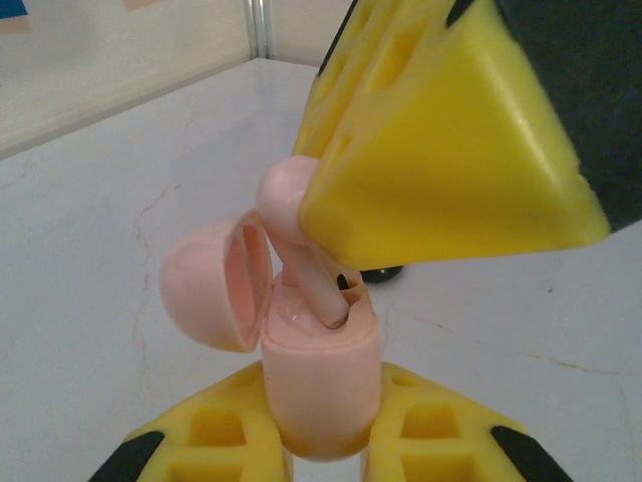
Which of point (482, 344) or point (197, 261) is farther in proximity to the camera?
point (482, 344)

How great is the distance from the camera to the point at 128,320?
0.264m

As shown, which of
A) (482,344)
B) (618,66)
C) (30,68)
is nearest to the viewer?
(618,66)

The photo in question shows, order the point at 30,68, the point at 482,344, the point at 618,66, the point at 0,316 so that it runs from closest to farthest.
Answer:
the point at 618,66 < the point at 482,344 < the point at 0,316 < the point at 30,68

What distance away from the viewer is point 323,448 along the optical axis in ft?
0.206

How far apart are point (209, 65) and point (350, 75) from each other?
0.715 meters

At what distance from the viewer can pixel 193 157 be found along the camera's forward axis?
0.442 metres

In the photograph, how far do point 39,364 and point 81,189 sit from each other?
21.3 cm

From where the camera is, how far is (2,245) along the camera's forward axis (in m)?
0.328

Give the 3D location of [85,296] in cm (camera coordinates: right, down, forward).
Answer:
(-16.9, 4.0, 28.1)

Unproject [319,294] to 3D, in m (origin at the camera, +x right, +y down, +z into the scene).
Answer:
(0.000, 0.009, 0.069)

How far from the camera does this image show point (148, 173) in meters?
0.418

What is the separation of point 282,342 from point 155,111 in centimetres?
57.4

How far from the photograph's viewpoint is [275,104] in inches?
22.00

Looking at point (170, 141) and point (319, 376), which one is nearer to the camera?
point (319, 376)

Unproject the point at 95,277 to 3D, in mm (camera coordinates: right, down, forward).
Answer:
(-171, 28, 296)

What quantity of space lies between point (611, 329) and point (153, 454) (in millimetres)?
285

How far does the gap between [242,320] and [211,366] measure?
0.187m

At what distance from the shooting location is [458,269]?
0.967 ft

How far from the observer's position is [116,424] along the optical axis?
20.9cm

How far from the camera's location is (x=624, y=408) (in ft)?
0.689

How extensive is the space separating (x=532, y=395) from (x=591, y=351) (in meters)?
0.054

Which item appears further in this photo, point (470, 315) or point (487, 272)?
point (487, 272)
